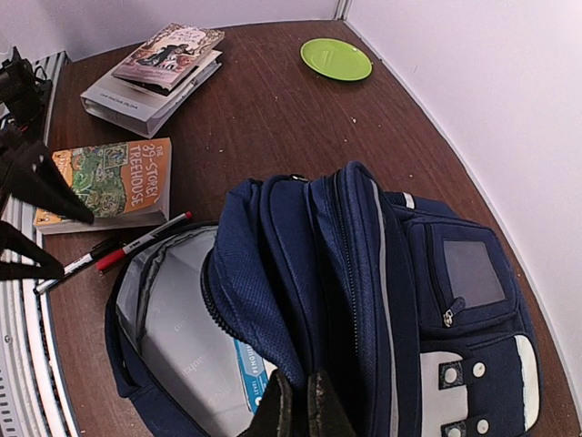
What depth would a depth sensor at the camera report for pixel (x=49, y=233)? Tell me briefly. 33.2 centimeters from the camera.
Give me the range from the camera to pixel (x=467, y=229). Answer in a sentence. It's about 33.7 centimeters away.
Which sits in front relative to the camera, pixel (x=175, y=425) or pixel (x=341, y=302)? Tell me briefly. Pixel (x=341, y=302), it seems.
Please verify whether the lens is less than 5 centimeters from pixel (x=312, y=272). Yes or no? no
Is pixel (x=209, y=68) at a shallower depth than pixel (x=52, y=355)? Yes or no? no
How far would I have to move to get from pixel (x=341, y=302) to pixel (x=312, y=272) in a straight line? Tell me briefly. 1.7 centimeters
